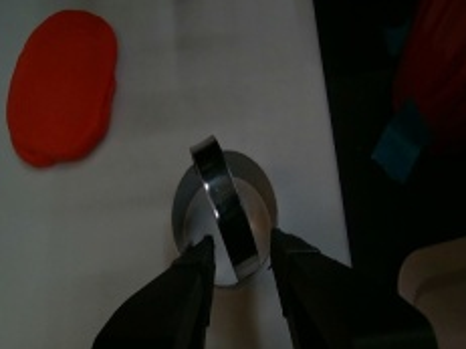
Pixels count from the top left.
Operator: Determine whether the red dough is wider than 10 cm.
Robot: no
Operator: Can you tell me which is farther away, the red dough or the round metal cutter?
Robot: the red dough
Operator: How far away from the viewer does the white cutting board sit? (in centimeters)
Robot: approximately 19.5 cm
